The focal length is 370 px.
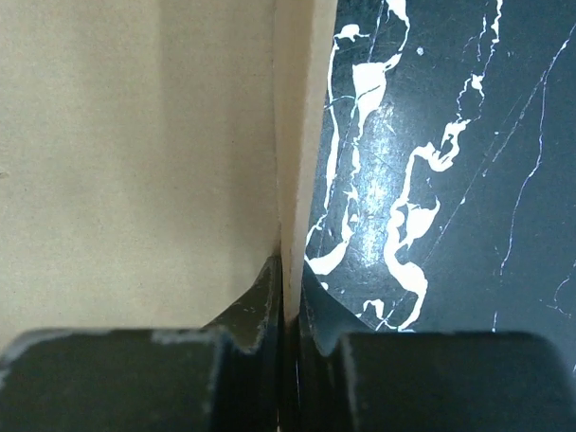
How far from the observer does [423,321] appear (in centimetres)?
18.0

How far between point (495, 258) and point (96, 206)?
0.174 meters

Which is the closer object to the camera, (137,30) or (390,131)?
(137,30)

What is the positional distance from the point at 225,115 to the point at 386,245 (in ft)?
0.286

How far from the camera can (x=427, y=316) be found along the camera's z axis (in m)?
0.180

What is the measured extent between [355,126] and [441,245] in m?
0.070

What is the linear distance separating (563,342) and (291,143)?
203 mm

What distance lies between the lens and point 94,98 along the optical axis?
11.3 cm

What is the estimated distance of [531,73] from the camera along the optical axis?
14.8 centimetres

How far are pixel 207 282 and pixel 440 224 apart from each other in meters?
0.103

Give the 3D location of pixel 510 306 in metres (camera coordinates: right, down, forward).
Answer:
(0.116, 0.047, 0.190)

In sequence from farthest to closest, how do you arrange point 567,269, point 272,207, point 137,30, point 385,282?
point 567,269, point 385,282, point 272,207, point 137,30

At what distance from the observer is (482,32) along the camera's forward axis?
0.139 m

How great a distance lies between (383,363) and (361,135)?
4.69 inches

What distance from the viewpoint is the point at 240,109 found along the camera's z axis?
0.399 feet

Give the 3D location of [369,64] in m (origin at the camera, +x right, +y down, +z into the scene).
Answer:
(0.029, -0.055, 0.134)

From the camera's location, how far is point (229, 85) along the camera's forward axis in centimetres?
11.8

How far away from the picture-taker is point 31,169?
0.116 meters

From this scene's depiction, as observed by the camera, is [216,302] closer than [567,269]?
Yes

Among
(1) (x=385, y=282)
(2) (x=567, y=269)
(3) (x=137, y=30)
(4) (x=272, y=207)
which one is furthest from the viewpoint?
(2) (x=567, y=269)

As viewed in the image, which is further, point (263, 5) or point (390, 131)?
point (390, 131)

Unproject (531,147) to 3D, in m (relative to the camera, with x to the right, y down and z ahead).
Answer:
(0.107, -0.030, 0.160)

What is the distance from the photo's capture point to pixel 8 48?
105 millimetres
